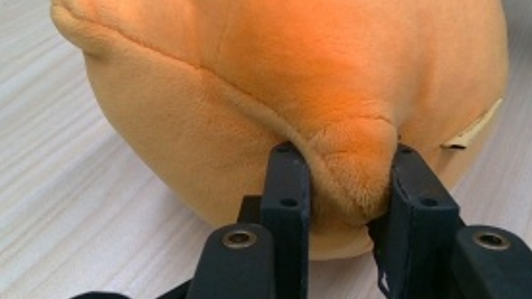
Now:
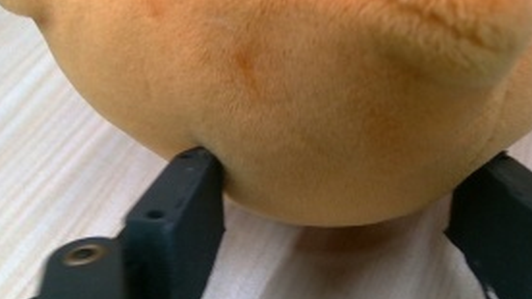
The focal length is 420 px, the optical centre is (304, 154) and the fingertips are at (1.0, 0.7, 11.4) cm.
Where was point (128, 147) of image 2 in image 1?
[110, 151]
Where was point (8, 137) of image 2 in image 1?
[1, 121]
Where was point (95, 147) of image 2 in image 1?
[80, 145]
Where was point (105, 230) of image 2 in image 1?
[78, 220]
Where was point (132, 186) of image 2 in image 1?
[109, 183]
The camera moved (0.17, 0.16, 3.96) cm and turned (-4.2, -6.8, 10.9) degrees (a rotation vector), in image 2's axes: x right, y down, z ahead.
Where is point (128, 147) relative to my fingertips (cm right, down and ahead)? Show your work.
In image 1: (110, 151)
Lens distortion: small
Without the rotation = (110, 151) rotated by (4.2, 6.8, -10.9) degrees = (167, 152)
Shift in x = 167 - 128 = 39 px
Pixels from centre = 167 - 304 = -137 px
Depth = (focal length * move right - pixels from centre * move ahead) / shift = (420 * 0.17 - (-137) * 3.96) / 39 = (71.4 - (-542.52)) / 39 = 613.92 / 39 = 15.7 cm
Right of the camera = (x - centre x) * depth / focal length = (128 - 304) * 15.7 / 420 = -6.6 cm
Down from the camera = (y - centre y) * depth / focal length = (147 - 154) * 15.7 / 420 = -0.3 cm
From the fingertips = (right, down, depth) - fingertips = (-6.6, -0.3, 15.7) - (1.0, 0.7, 11.4) = (-7.6, -1.0, 4.3) cm
Between the fingers? no
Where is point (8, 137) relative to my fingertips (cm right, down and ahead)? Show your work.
In image 1: (1, 121)
Lens distortion: small
Without the rotation = (1, 121) rotated by (4.2, 6.8, -10.9) degrees = (67, 143)
Shift in x = 67 - 8 = 59 px
Pixels from centre = 67 - 304 = -237 px
Depth = (focal length * move right - pixels from centre * move ahead) / shift = (420 * 0.17 - (-237) * 3.96) / 59 = (71.4 - (-938.52)) / 59 = 1009.92 / 59 = 17.1 cm
Right of the camera = (x - centre x) * depth / focal length = (8 - 304) * 17.1 / 420 = -12.1 cm
Down from the camera = (y - centre y) * depth / focal length = (137 - 154) * 17.1 / 420 = -0.7 cm
From the fingertips = (right, down, depth) - fingertips = (-12.1, -0.7, 17.1) - (1.0, 0.7, 11.4) = (-13.1, -1.4, 5.7) cm
Between the fingers? no
